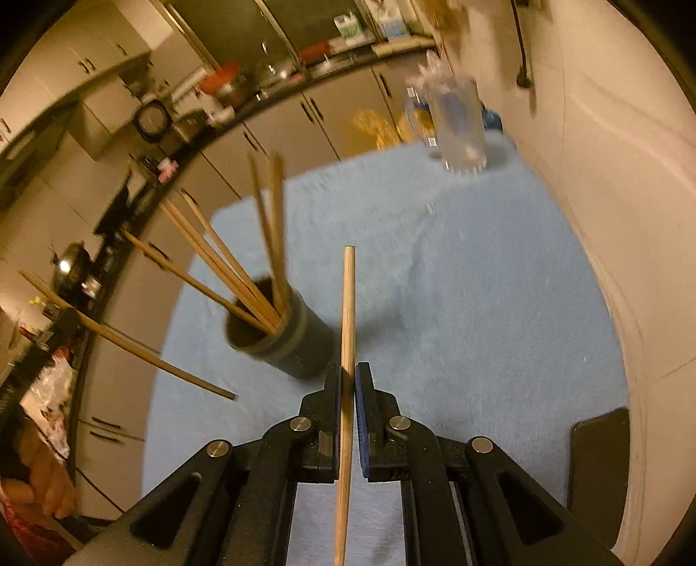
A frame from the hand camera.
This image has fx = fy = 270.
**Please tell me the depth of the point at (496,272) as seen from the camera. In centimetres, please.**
Approximately 27.6 centimeters

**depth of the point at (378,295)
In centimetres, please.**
Approximately 32.4 centimeters

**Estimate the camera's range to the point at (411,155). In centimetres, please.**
Approximately 44.2 centimeters

